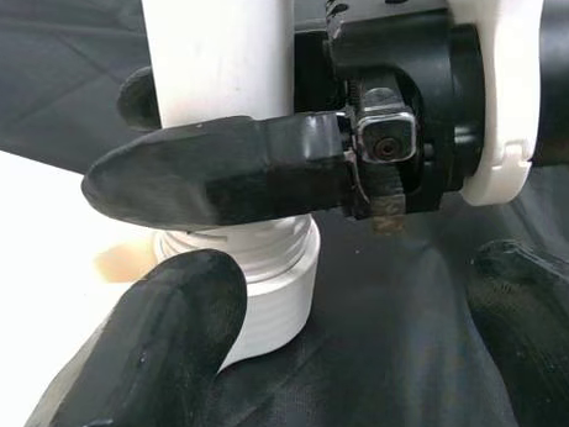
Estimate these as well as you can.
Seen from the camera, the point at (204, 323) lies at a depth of 8.0 cm.
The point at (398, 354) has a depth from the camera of 18.2 cm.
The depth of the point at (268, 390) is 16.6 cm.
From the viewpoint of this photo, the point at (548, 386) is 6.6 cm away.
